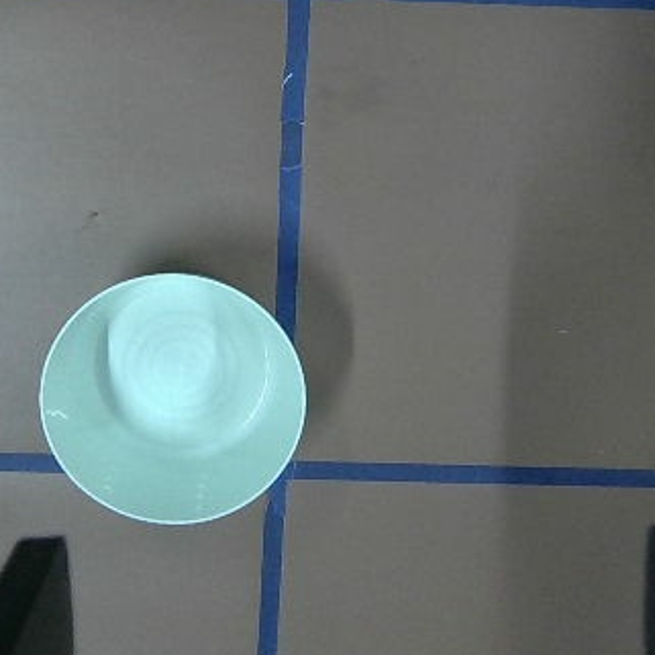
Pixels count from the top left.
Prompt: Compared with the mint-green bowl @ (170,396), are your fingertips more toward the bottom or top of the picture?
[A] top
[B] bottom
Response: [B] bottom

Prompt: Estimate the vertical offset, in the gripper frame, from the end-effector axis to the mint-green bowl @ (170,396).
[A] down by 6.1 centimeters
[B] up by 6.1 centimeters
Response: [A] down by 6.1 centimeters

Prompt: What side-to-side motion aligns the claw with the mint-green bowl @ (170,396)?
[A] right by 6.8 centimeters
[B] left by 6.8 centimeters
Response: [B] left by 6.8 centimeters

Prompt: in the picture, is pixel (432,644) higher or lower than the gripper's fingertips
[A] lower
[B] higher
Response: [A] lower

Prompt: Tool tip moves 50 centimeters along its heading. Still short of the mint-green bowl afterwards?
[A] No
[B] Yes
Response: [A] No

